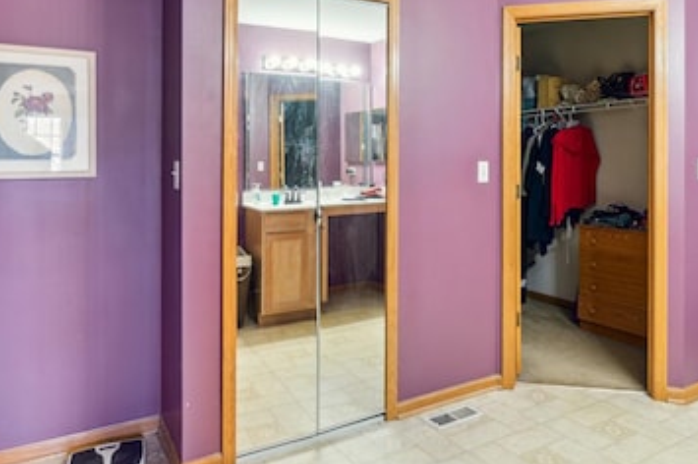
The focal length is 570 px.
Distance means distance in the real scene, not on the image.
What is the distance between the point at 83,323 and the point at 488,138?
2118mm

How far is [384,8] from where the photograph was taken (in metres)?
2.63

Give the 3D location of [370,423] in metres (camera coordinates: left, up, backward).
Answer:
(-0.11, -0.89, -2.72)

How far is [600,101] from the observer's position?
392 cm

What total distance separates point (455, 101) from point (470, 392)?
1.51 meters

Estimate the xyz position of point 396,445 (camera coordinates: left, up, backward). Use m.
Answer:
(-0.21, -0.92, -2.52)

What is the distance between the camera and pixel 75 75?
2.49 meters

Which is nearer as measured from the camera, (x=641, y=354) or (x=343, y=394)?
(x=343, y=394)

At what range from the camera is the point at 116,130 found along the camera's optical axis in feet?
8.53

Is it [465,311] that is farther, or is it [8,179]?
[465,311]

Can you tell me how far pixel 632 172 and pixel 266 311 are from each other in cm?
301

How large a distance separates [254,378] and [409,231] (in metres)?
0.98

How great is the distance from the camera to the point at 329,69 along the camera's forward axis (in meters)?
2.51

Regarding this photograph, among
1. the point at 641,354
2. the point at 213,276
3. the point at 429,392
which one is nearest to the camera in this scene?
the point at 213,276

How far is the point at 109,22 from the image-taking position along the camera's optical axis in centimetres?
255

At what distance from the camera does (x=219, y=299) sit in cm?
234

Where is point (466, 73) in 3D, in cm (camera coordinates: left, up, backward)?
(-61, 82, -288)

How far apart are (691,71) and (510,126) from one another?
0.94 metres

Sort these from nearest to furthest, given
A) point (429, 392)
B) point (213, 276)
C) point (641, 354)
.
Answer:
point (213, 276) < point (429, 392) < point (641, 354)

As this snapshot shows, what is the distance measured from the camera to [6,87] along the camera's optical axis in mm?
2386

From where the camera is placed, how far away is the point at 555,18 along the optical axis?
287cm

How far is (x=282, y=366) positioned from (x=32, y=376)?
1018 mm

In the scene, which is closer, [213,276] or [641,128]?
[213,276]
